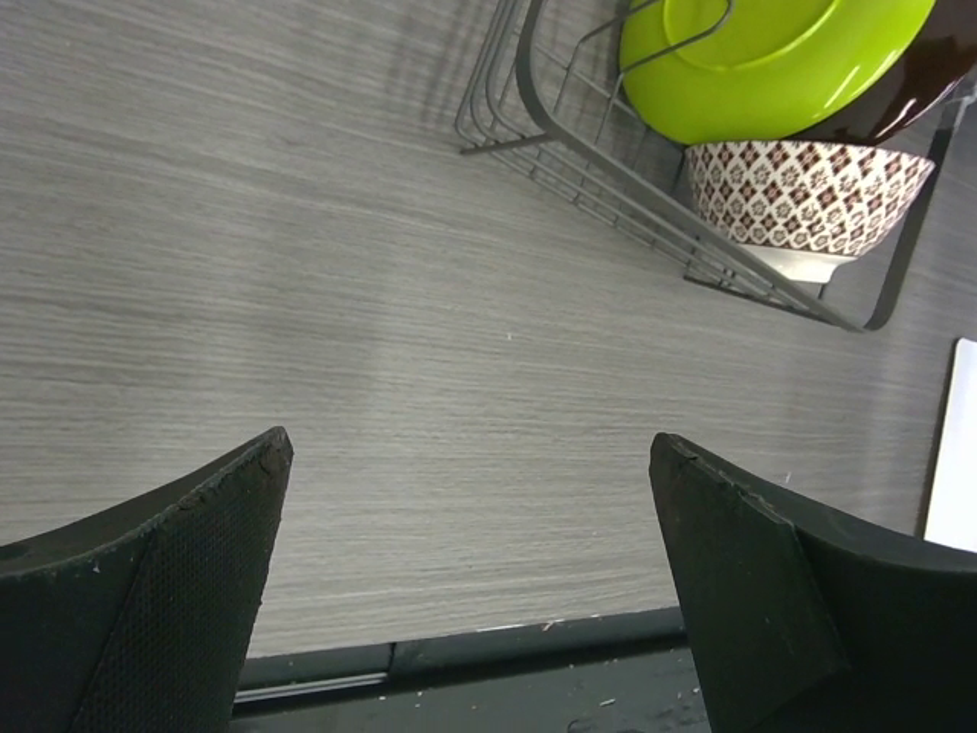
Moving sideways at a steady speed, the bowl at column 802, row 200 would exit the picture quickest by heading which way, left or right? Right
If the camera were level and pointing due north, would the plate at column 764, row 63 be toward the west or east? East
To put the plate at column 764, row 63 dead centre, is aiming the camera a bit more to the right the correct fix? Yes
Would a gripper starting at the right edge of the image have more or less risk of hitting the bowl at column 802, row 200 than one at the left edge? More
